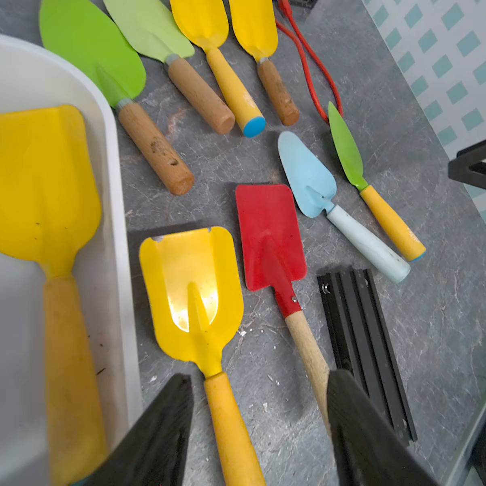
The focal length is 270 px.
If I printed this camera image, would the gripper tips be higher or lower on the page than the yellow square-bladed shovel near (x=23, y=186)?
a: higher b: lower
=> b
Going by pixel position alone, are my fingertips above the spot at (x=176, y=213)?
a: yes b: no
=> b
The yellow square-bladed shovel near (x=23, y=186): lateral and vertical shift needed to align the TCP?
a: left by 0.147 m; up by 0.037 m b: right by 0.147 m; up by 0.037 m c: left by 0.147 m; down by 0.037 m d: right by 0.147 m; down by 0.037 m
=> a
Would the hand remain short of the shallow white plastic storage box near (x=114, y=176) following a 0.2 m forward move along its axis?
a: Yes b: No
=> b
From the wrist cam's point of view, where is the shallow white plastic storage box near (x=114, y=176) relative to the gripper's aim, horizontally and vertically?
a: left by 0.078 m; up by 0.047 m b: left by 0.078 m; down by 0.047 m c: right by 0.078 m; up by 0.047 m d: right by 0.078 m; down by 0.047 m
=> a
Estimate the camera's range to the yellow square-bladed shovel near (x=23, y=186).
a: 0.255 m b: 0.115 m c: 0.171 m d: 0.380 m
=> c
